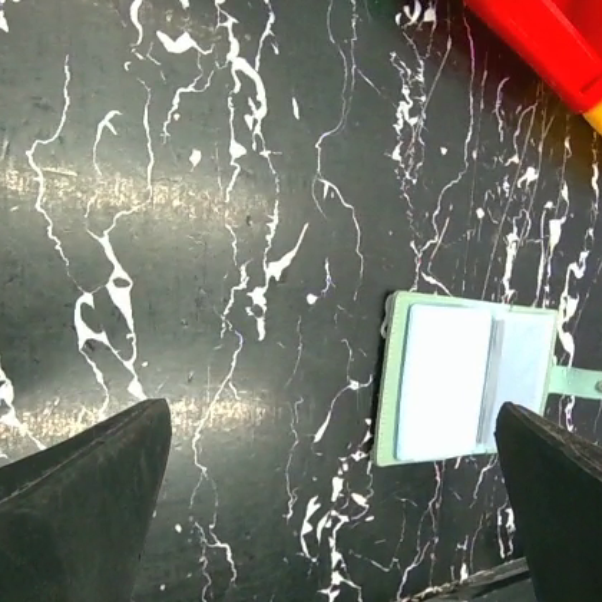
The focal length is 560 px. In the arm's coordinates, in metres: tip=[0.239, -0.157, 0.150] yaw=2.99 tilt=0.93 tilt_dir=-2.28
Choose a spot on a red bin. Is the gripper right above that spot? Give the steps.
Red bin: pixel (586, 46)
Going straight down, the gripper lands at: (162, 356)
Error right in the image ~ 0.232 m
Error up in the image ~ 0.172 m
Image right, in the arm's axes = (cos(yaw), sin(yaw)) = (cos(2.99), sin(2.99)) = (-0.989, 0.151)
Image up, in the arm's axes = (-sin(yaw), cos(yaw)) = (-0.151, -0.989)
Move = error right * image right + error up * image up = 0.232 * (-0.989, 0.151) + 0.172 * (-0.151, -0.989) = (-0.255, -0.135) m
Goal = tip + move = (0.239, -0.157) + (-0.255, -0.135) = (-0.016, -0.292) m
Distance to move = sqrt((-0.255)**2 + (-0.135)**2) = 0.289 m
Lined up (within 0.02 m)? 0.289 >= 0.02, so no
